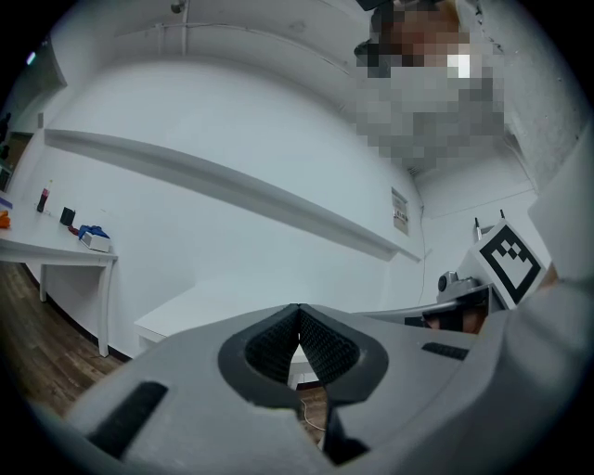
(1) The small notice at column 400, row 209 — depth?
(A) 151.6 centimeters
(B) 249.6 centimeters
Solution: A
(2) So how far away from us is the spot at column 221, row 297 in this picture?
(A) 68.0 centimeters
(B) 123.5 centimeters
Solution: A
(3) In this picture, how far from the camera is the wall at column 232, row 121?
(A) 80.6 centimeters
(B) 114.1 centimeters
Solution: A
